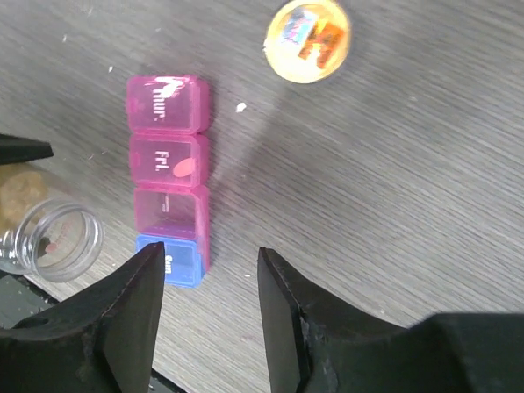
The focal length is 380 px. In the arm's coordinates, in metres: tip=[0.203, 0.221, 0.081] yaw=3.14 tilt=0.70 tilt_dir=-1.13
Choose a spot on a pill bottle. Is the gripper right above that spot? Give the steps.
Pill bottle: at (12, 210)
Spot straight below the gripper: (253, 211)
Error right in the picture ≈ -0.082 m
Error up in the picture ≈ 0.014 m
Picture right, in the arm's axes = (cos(yaw), sin(yaw)) = (cos(3.14), sin(3.14)) = (-1.000, 0.002)
Picture up, in the arm's axes = (-sin(yaw), cos(yaw)) = (-0.002, -1.000)
Move = error right · picture right + error up · picture up = -0.082 · (-1.000, 0.002) + 0.014 · (-0.002, -1.000) = (0.082, -0.014) m
Target = tip + move = (0.203, 0.221) + (0.082, -0.014) = (0.285, 0.207) m
Distance to move = √(0.082² + (-0.014)²) = 0.083 m
Lined up (within 0.02 m)? 0.083 ≥ 0.02, so no
